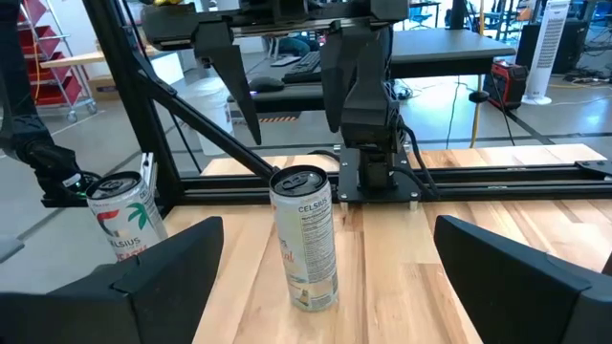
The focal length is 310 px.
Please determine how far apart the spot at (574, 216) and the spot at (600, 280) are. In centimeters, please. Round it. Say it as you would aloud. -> forty-eight centimetres
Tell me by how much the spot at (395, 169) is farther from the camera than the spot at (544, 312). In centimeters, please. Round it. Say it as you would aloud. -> forty-two centimetres
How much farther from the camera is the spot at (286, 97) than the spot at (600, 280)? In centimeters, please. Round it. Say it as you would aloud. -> eighty-four centimetres
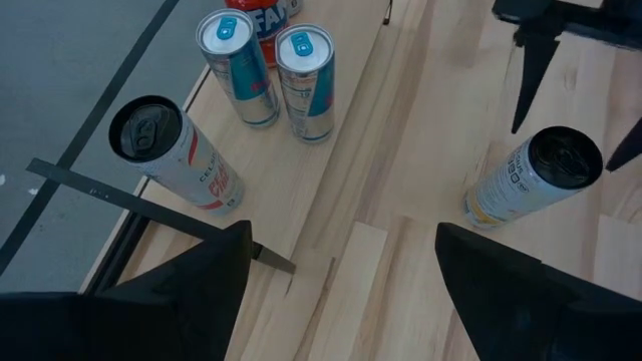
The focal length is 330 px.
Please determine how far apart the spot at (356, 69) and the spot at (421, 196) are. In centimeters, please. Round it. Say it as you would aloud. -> eighteen centimetres
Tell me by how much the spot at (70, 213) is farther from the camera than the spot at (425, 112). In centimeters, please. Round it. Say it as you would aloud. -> eighty-seven centimetres
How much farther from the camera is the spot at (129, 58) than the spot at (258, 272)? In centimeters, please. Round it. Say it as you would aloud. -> one hundred nineteen centimetres
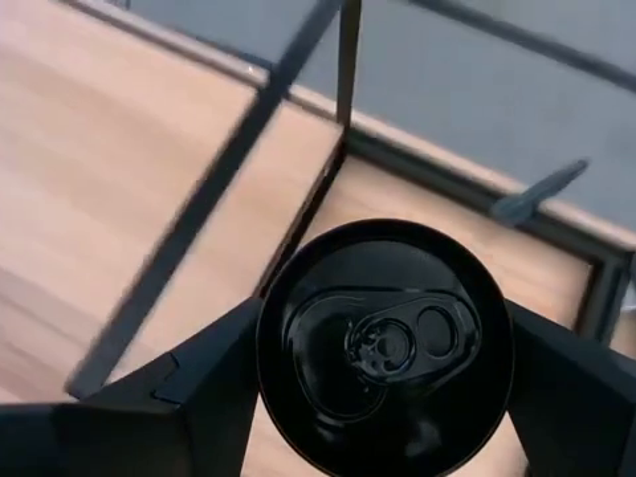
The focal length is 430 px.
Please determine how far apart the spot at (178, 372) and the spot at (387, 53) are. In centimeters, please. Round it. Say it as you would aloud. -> one hundred fifty-one centimetres
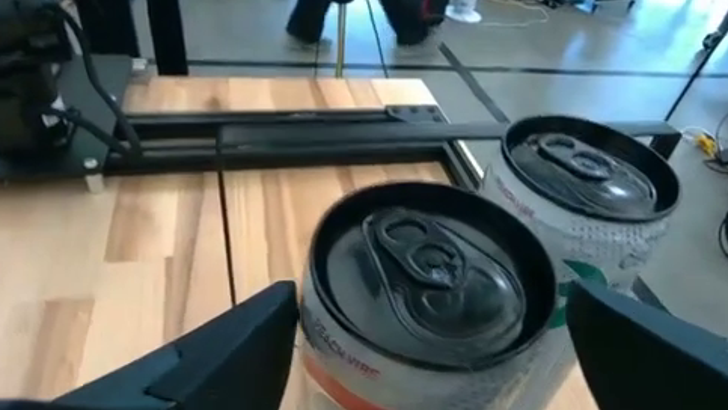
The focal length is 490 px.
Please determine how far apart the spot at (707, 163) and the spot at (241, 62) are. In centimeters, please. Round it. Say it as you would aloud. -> two hundred thirty-one centimetres
